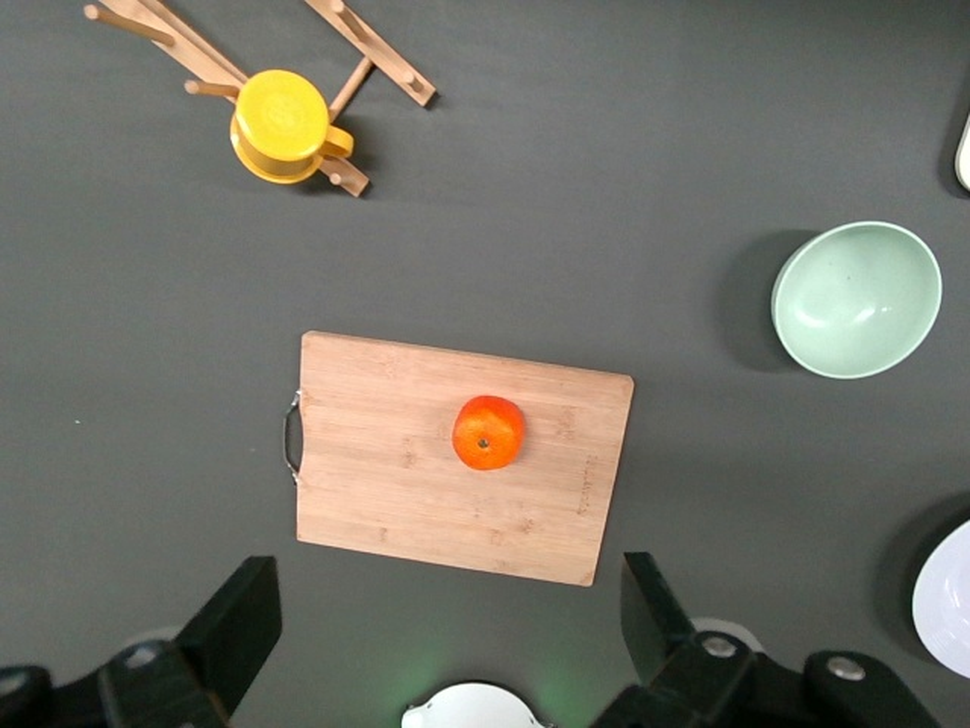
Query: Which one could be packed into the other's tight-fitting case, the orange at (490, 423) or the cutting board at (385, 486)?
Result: the orange
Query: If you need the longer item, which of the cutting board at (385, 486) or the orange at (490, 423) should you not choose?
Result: the orange
